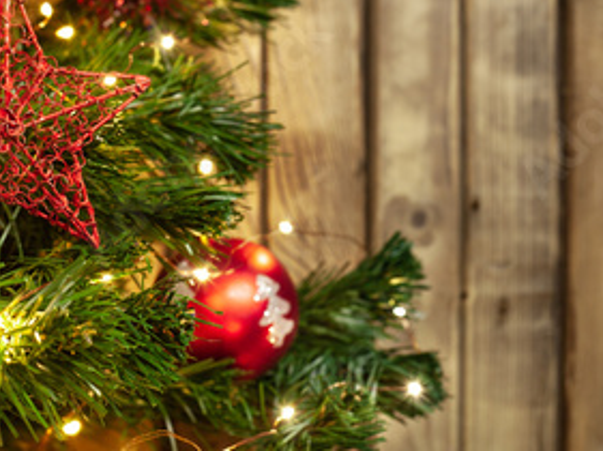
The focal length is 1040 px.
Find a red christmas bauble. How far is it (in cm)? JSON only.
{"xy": [245, 308], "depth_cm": 51.2}
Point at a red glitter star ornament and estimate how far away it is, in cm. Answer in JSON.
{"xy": [3, 125], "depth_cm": 41.7}
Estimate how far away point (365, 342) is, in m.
0.589
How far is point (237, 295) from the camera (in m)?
0.513
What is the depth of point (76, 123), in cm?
43.8
